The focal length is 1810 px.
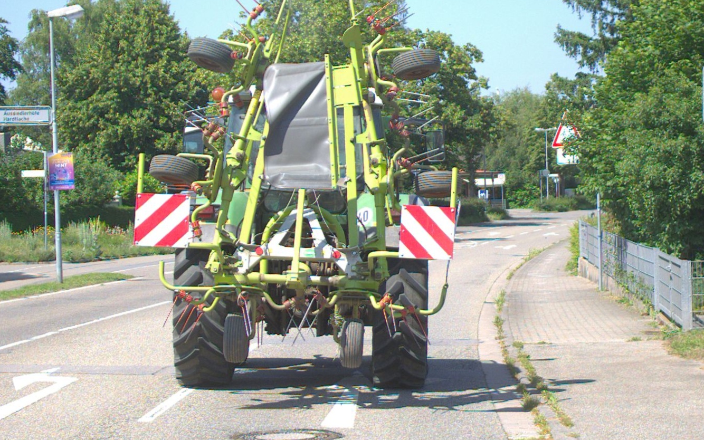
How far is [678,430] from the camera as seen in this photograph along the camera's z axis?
13.0 m

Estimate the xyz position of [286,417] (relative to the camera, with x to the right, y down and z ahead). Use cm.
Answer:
(-52, 156, 1430)

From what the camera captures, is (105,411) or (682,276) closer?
(105,411)

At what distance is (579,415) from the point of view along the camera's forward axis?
13964 mm

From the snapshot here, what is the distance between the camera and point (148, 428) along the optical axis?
13426 millimetres

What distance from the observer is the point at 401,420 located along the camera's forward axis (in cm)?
1411

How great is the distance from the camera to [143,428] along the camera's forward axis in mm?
13488

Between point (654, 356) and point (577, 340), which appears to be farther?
point (577, 340)

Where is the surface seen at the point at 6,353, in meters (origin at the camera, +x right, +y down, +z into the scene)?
(-3.91, 1.50, 20.50)

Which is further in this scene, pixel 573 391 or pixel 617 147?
pixel 617 147

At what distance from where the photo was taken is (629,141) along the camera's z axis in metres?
29.2

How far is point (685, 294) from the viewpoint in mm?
23838

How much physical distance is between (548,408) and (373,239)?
2.01 m

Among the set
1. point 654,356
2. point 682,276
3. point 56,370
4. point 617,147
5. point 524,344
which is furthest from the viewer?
point 617,147

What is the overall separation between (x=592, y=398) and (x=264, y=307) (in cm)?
307

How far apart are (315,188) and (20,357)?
733 cm

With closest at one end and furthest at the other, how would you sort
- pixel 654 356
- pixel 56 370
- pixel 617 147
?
pixel 56 370, pixel 654 356, pixel 617 147

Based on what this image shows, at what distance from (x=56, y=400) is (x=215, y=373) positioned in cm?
142

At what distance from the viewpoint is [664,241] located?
1117 inches

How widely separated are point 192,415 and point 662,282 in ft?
44.9

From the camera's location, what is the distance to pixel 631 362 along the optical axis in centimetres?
1882

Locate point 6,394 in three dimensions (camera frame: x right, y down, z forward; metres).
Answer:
(-3.05, 1.53, 15.94)

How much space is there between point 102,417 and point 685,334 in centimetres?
958
